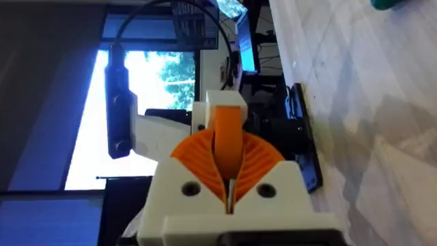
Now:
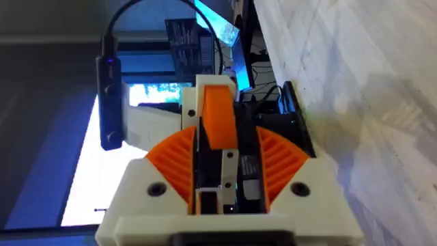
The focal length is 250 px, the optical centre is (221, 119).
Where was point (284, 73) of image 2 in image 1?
[294, 73]
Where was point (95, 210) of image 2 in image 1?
[97, 177]
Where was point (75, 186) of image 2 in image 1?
[77, 153]
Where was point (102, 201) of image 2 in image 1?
[103, 168]
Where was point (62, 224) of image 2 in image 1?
[65, 188]
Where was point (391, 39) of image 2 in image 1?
[414, 81]
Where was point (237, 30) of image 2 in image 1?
[245, 8]
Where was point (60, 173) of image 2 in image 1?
[61, 140]
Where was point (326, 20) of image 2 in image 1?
[344, 34]
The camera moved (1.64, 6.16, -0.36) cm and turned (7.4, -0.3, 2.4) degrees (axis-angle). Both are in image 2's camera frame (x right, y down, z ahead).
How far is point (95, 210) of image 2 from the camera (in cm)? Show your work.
Match in image 1: (97, 177)
Lens distortion: small
With the camera's turn undone = (97, 177) rotated by (-7.4, 0.3, -2.4) degrees = (97, 217)
Shift in y = 217 − 210 = 7 px, too small to triangulate
Depth ≈ 238.1 cm
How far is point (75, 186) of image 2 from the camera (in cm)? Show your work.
Match in image 1: (77, 153)
Lens distortion: small
With the camera's turn undone = (77, 153) rotated by (-7.4, 0.3, -2.4) degrees = (77, 193)
Shift in y = 193 − 186 = 7 px, too small to triangulate
Depth ≈ 246.6 cm
